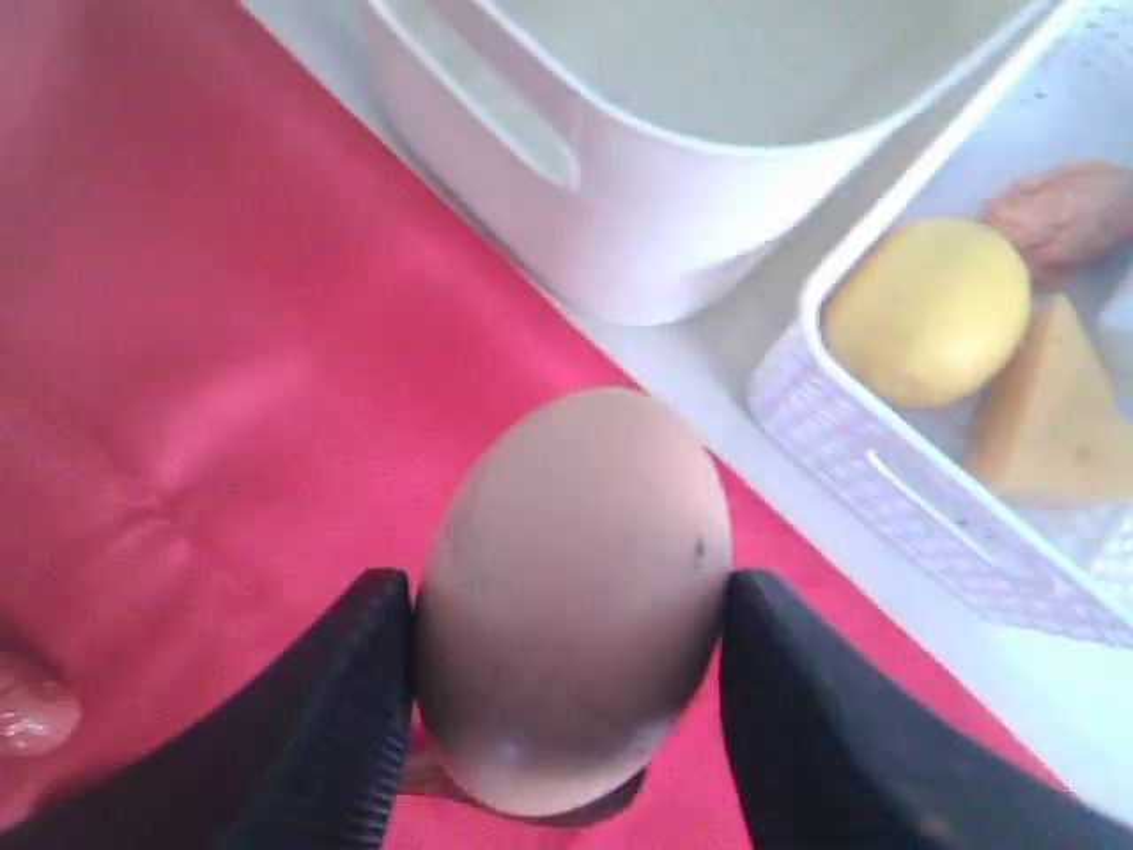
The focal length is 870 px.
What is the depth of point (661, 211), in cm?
20.1
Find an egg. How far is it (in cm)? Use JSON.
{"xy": [572, 597], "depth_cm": 10.1}
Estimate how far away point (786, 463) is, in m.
0.303
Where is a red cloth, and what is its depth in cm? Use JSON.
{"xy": [266, 353], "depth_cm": 29.5}
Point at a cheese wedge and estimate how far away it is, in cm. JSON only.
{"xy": [1048, 441], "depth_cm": 27.6}
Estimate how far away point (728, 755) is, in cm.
11.5
